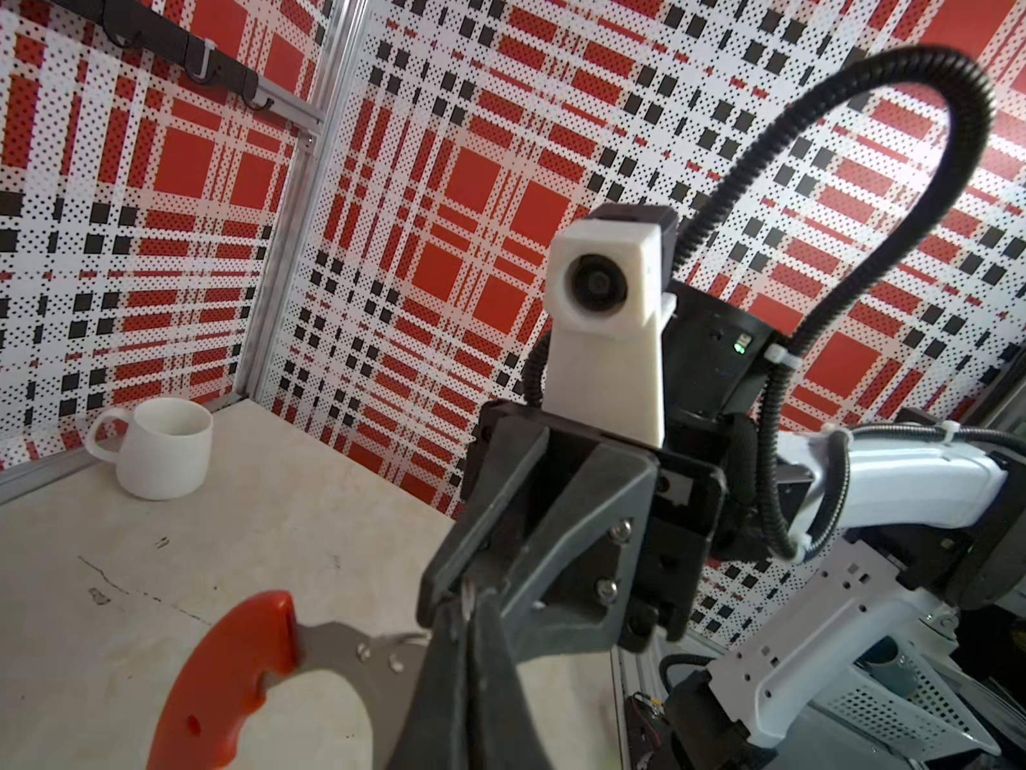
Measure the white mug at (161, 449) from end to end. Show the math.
Real size ≈ 14.5 cm
Edges: (86, 449), (211, 449)
Size in pixels = 211 − 86 = 125 px
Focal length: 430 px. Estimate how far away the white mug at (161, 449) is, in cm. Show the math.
Distance = focal length × real size ÷ size in pixels = 430 × 14.5 ÷ 125 = 49.9 cm
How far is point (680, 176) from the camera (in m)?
0.596
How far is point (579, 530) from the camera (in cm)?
12.6
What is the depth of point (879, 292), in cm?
57.5
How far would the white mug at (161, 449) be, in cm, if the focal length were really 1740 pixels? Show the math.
Distance = focal length × real size ÷ size in pixels = 1740 × 14.5 ÷ 125 = 201.8 cm
